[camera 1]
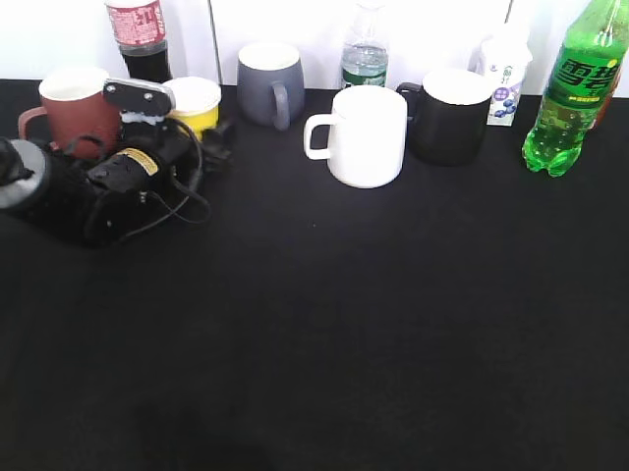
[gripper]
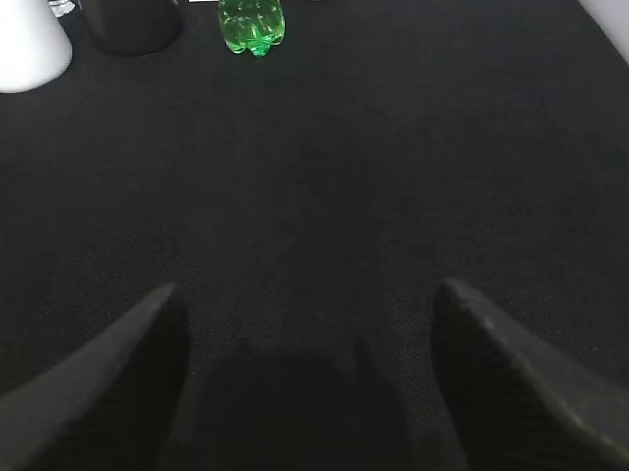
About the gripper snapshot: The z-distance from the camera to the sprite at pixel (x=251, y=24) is 14.9 in.
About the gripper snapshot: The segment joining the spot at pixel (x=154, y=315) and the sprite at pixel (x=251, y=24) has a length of 12.9 in.
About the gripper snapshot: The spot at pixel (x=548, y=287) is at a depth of 9.7 in.
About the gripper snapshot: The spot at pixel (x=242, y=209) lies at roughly 11.3 in from the camera.
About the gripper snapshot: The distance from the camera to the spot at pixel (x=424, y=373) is 8.7 in.
